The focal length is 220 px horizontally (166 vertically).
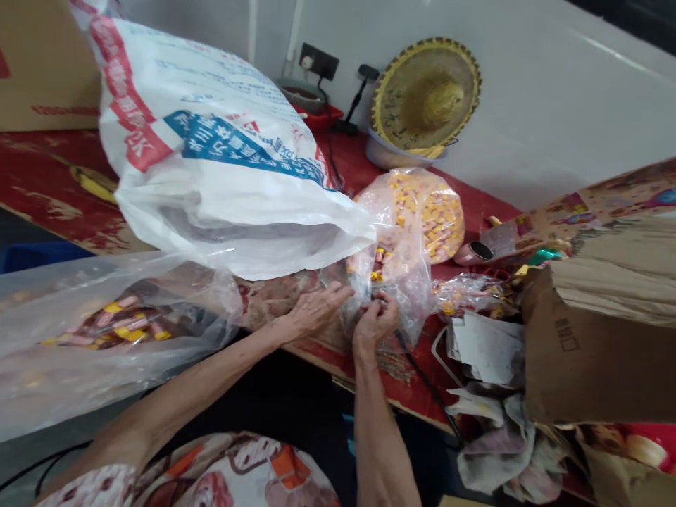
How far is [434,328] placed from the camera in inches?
20.97

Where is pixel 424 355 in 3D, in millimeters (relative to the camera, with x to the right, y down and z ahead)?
(178, 282, 470)

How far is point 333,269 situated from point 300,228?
168 mm

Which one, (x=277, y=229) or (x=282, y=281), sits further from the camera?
(x=277, y=229)

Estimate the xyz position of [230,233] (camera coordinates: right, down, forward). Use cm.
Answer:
(-23.7, -5.7, 46.3)

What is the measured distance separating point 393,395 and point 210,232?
544 mm

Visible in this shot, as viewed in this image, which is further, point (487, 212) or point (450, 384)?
point (487, 212)

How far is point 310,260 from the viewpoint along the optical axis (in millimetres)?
494

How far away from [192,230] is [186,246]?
0.299 ft

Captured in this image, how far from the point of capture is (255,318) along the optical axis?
397 millimetres

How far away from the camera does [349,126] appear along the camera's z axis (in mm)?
1034

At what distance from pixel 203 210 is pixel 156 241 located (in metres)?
0.110

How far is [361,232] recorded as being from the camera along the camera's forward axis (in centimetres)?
49.4

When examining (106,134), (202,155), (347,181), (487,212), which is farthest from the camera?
(487,212)

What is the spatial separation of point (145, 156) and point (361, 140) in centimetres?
93.9

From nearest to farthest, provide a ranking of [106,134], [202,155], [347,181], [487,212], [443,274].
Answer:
1. [202,155]
2. [106,134]
3. [443,274]
4. [347,181]
5. [487,212]

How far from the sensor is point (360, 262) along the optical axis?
0.530 metres

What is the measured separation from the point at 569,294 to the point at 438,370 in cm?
36.4

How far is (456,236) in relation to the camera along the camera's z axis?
665mm

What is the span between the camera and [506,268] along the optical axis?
2.341 feet

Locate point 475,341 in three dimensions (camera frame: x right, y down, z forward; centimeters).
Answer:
(27.9, 23.7, 46.8)

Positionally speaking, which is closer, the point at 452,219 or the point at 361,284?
the point at 361,284

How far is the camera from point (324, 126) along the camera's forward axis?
826 mm
